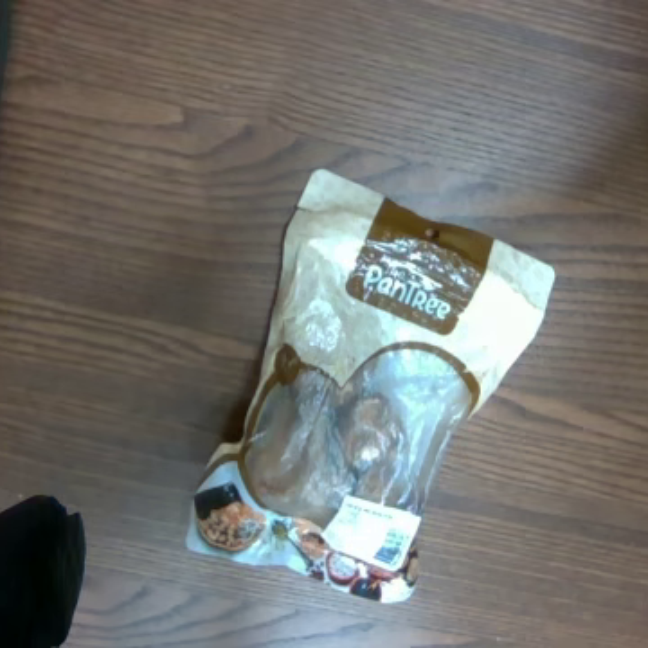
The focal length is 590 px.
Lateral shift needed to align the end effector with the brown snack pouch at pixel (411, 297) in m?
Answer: 0.032 m to the right, more or less.
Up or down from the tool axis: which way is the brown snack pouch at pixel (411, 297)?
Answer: For pointing at the brown snack pouch at pixel (411, 297), the required vertical shift in the gripper frame is down.
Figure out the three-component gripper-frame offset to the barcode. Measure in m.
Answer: Travel 0.021 m to the right, 0.189 m down and 0.171 m forward.
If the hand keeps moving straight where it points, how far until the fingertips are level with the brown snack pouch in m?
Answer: It's 0.235 m.
